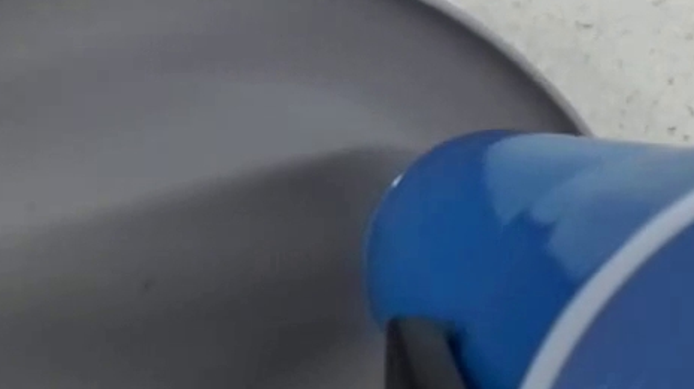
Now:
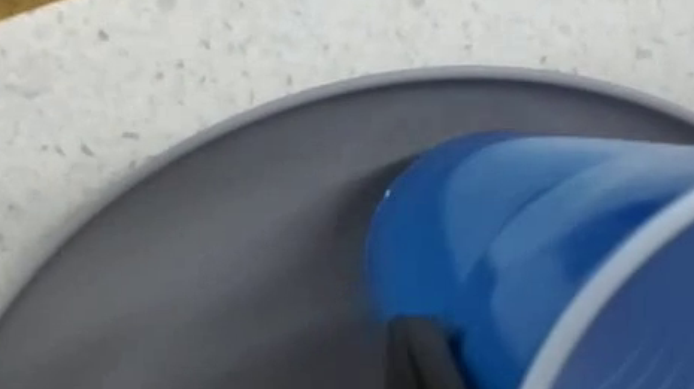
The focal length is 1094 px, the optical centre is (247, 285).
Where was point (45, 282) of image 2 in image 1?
out of view
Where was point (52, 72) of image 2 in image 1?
out of view
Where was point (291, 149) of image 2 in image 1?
out of view
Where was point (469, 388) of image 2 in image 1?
on the gripper
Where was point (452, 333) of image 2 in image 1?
on the gripper
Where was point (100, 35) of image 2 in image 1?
out of view
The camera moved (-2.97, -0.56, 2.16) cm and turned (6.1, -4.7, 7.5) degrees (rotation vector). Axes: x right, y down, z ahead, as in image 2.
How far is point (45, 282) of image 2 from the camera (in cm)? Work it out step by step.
Same point in image 1: out of view, so can't triangulate
Estimated depth ≈ 25.1 cm
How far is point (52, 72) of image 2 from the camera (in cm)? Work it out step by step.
Same point in image 1: out of view, so can't triangulate
Estimated depth ≈ 24.4 cm
